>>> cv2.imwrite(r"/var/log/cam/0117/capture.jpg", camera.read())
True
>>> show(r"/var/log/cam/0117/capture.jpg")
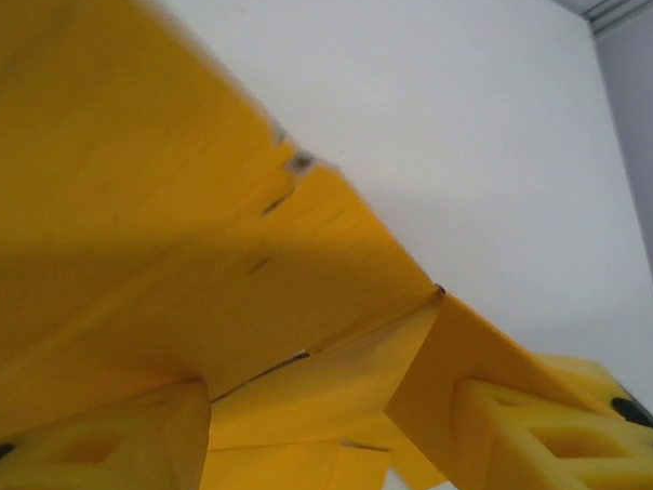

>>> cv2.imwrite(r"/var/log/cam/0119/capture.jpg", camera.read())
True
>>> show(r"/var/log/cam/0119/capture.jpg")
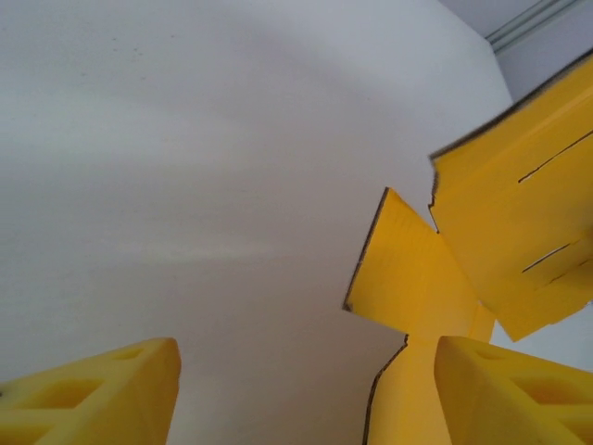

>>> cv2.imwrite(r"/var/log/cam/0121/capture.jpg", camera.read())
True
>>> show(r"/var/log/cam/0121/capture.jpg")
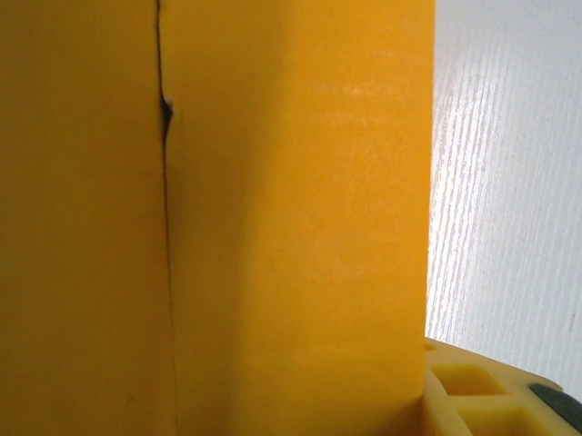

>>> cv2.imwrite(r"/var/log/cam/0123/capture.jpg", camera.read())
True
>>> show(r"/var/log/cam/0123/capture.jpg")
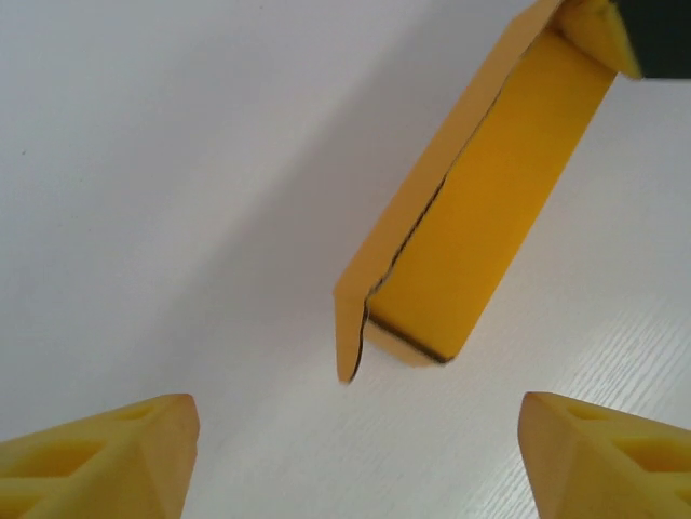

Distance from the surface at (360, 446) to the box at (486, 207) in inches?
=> 6.2
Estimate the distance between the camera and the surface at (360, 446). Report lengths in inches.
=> 9.5
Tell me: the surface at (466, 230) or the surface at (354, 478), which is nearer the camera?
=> surface at (466, 230)
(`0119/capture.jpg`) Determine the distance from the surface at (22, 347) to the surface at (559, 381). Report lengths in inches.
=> 5.8
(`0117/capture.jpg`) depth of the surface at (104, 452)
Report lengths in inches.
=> 2.8
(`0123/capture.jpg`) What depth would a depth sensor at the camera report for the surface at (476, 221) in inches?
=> 6.1
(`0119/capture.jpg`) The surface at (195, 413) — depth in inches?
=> 5.7
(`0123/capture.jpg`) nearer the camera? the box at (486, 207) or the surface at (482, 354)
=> box at (486, 207)
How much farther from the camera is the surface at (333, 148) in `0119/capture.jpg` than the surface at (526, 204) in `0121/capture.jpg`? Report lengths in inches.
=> 4.0
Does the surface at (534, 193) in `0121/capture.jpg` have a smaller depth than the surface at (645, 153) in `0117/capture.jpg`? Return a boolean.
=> True
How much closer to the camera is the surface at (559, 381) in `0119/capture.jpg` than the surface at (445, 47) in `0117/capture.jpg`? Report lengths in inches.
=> 13.2
